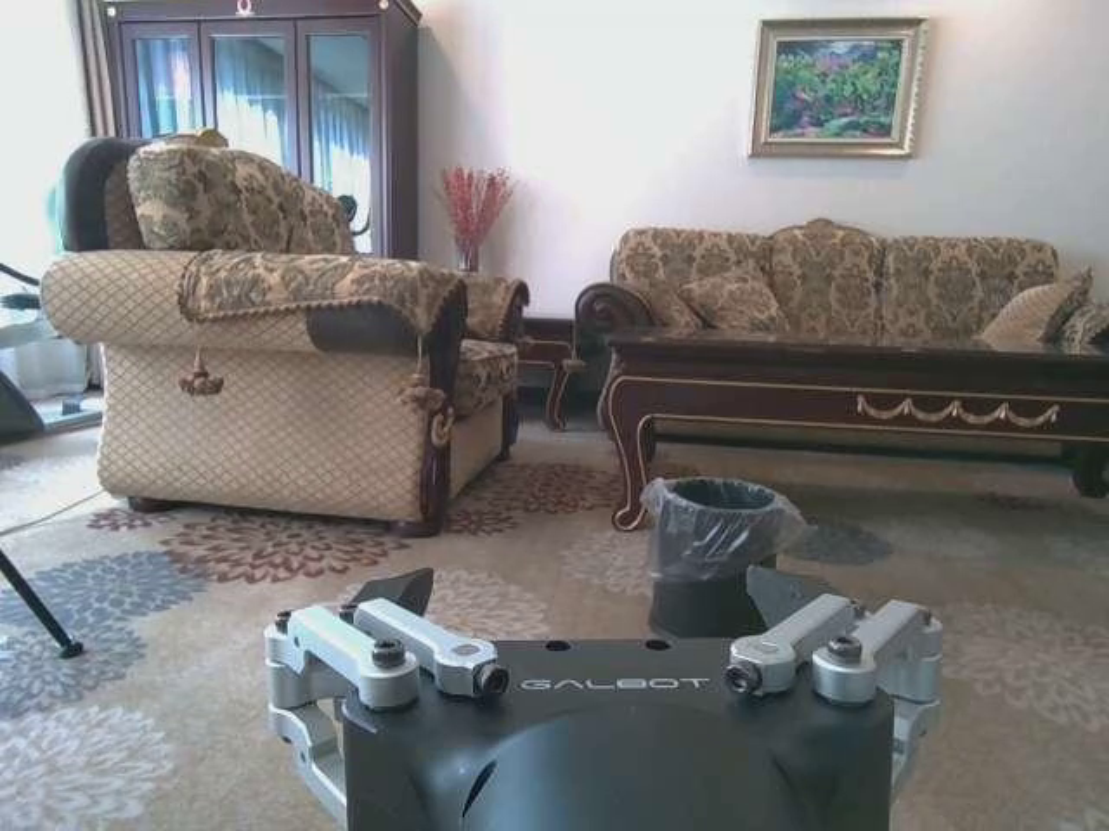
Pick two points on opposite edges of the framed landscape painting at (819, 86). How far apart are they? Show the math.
True size ≈ 78.8 cm
Edge pixels: (757, 86), (920, 88)
Size in pixels = √((920 - 757)² + (88 - 86)²) = 163 px
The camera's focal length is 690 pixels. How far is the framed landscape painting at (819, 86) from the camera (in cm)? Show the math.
Distance from the camera = focal length × true size / size in pixels = 690 × 78.8 / 163 = 333.6 cm
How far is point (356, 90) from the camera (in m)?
3.40
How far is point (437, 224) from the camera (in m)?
3.84
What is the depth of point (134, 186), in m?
1.61
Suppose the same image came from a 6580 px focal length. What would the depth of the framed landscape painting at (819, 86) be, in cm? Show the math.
Distance from the camera = focal length × true size / size in pixels = 6580 × 78.8 / 163 = 3181.0 cm
